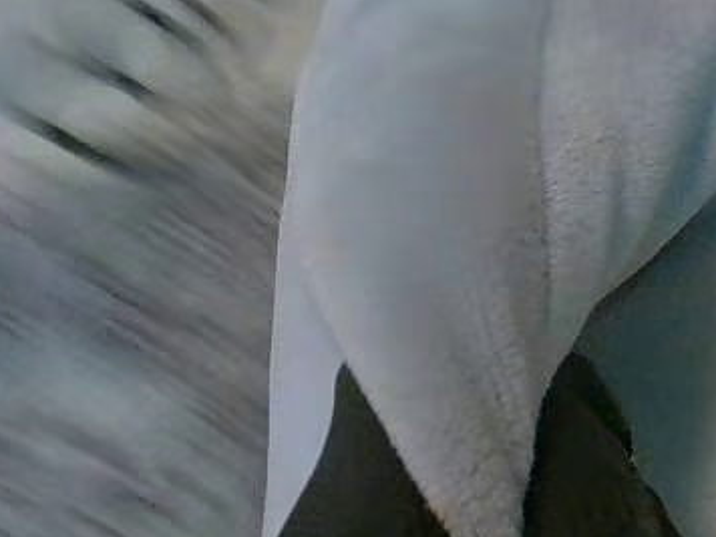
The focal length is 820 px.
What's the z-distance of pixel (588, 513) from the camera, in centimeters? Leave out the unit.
6
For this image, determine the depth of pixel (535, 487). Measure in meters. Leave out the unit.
0.06
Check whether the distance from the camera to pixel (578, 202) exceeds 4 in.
Nope.
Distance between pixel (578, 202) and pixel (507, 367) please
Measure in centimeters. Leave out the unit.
2
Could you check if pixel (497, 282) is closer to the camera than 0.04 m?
Nope.
